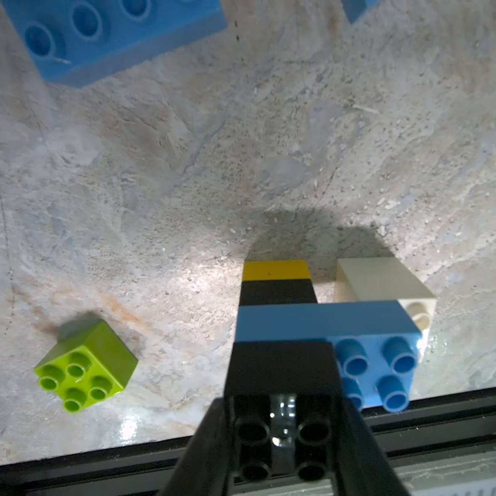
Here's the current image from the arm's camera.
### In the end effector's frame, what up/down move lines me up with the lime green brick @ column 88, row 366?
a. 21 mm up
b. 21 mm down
b

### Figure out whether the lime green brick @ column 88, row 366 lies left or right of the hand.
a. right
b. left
b

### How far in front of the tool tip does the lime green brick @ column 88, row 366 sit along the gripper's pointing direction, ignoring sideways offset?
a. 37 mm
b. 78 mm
a

